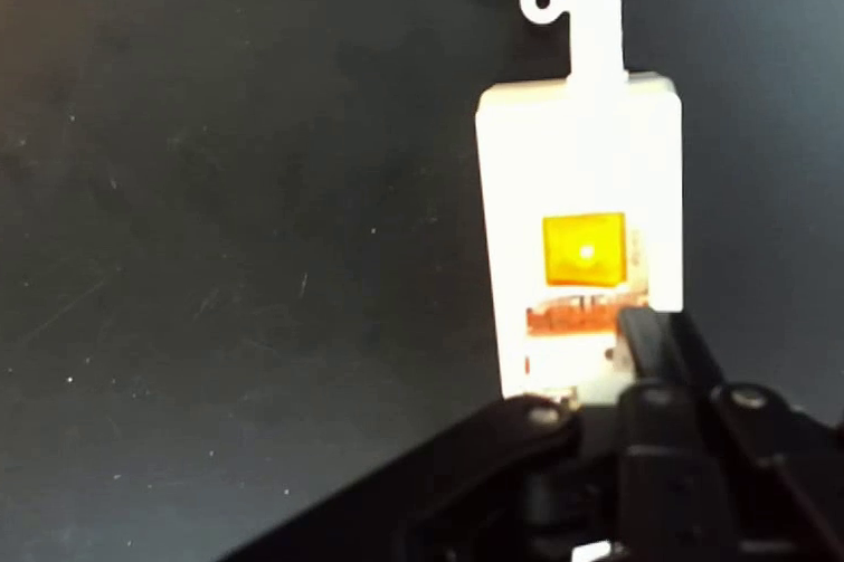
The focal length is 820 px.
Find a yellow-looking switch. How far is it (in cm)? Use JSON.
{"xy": [581, 237], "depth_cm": 20.0}
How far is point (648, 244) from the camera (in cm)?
20.0
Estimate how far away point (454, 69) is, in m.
0.23
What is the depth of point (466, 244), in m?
0.25
